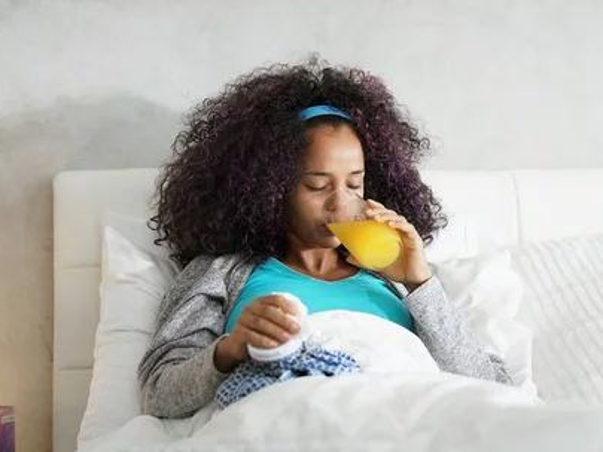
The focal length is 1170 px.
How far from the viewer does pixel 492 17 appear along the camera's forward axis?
2.56 meters

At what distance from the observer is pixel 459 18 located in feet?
8.35

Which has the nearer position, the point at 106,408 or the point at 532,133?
the point at 106,408

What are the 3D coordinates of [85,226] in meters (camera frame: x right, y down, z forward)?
(-0.42, 0.00, 2.24)

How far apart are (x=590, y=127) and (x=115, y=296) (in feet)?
3.88

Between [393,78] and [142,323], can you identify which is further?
[393,78]

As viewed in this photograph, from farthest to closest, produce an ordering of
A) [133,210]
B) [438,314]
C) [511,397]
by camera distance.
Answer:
[133,210] → [438,314] → [511,397]

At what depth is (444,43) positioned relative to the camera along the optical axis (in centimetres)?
254

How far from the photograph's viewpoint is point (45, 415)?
238 centimetres

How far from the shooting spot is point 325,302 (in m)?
1.89

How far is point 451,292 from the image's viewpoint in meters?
2.09

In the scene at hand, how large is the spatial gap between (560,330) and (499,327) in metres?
0.14

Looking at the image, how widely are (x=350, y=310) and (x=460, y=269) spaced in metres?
0.31

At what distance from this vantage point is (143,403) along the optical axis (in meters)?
1.82

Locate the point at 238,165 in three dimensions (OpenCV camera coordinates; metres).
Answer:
(-0.11, -0.10, 2.00)

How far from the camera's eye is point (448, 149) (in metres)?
2.55

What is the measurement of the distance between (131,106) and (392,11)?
60cm

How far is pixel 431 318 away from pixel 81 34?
3.27 ft

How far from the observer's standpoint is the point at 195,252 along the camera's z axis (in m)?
2.04

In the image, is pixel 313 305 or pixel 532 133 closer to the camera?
pixel 313 305

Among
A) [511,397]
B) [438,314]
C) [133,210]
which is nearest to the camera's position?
[511,397]

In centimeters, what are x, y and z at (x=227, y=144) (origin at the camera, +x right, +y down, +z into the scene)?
(-13, -14, 202)

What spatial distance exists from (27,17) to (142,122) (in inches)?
12.3
